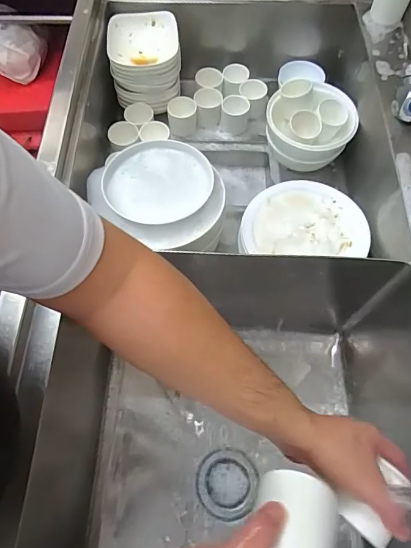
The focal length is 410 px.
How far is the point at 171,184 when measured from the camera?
2.378 feet

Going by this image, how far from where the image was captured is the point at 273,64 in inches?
39.62

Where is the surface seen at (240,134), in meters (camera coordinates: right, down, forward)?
(0.081, -0.337, 0.953)

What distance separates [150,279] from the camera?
1.097ft

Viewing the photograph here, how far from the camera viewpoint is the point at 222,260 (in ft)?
2.01

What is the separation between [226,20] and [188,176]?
1.446 feet

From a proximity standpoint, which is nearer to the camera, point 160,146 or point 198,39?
point 160,146

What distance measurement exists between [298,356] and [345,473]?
1.723 ft

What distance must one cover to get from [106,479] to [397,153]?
80.6 centimetres

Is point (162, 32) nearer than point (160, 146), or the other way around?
point (160, 146)

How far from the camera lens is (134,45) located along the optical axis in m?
0.86

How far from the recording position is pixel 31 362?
53.2 cm

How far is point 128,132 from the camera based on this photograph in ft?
2.88

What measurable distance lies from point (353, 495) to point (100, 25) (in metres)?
0.87

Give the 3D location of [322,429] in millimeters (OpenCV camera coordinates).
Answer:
(112, 147, 410)

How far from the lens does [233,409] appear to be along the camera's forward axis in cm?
38.8

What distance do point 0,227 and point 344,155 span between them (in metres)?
0.83

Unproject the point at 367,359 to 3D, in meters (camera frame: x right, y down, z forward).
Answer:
(0.343, 0.174, 0.894)

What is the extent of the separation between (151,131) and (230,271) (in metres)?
0.43

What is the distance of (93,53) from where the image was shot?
776 mm
